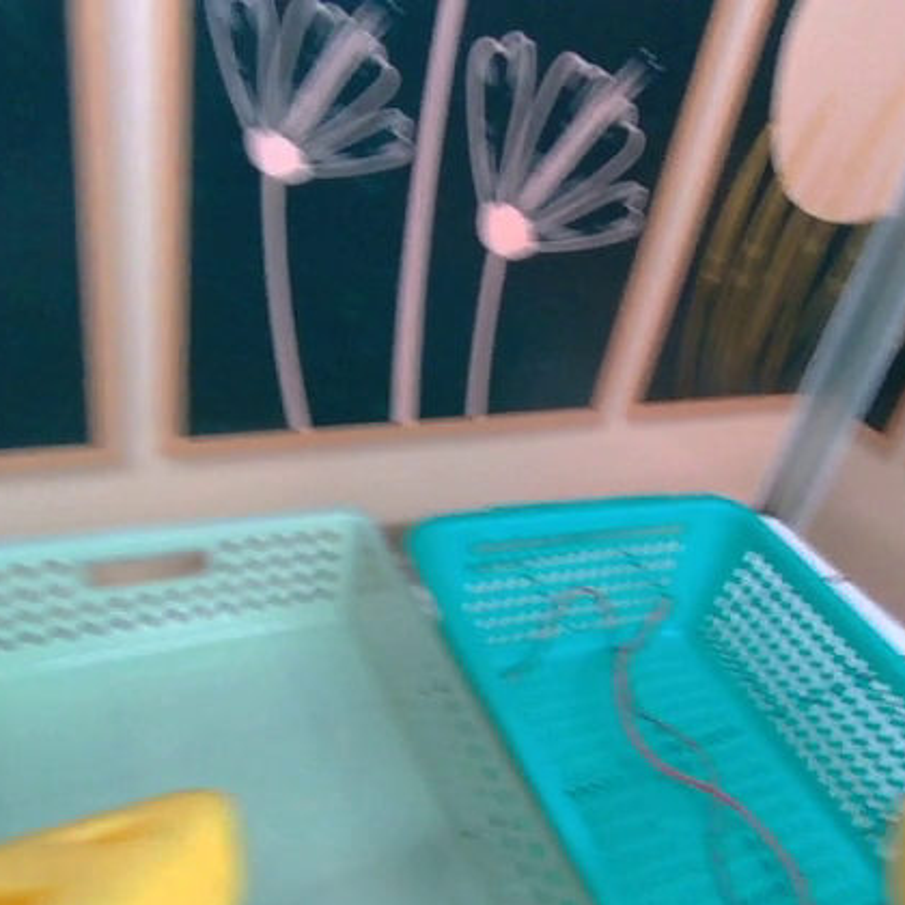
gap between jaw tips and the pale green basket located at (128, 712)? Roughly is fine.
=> approx 44 cm
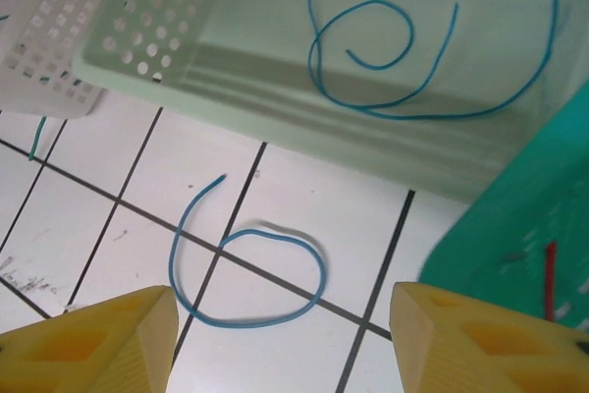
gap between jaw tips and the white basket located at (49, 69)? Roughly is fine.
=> approx 26 cm
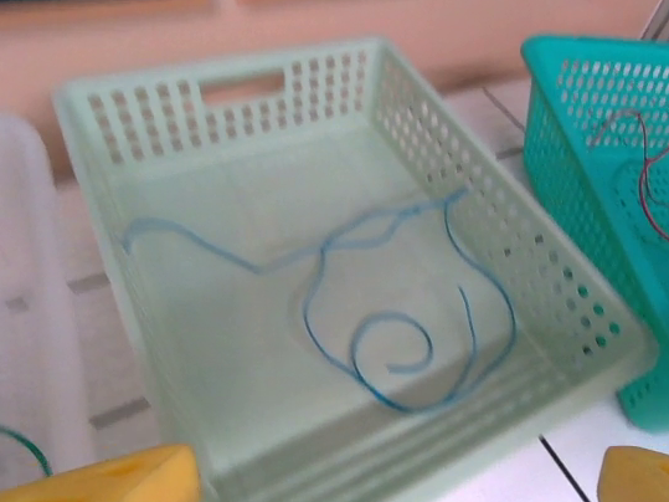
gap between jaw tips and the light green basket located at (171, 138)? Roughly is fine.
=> approx 37 cm
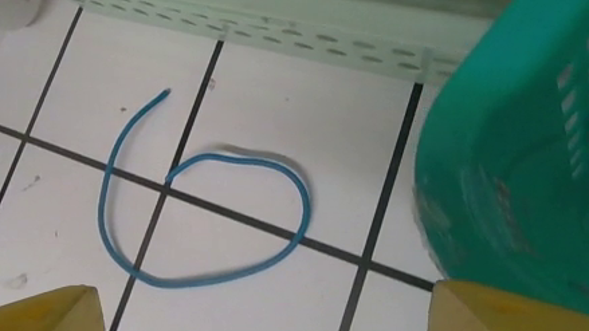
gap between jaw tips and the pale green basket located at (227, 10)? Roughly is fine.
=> approx 11 cm
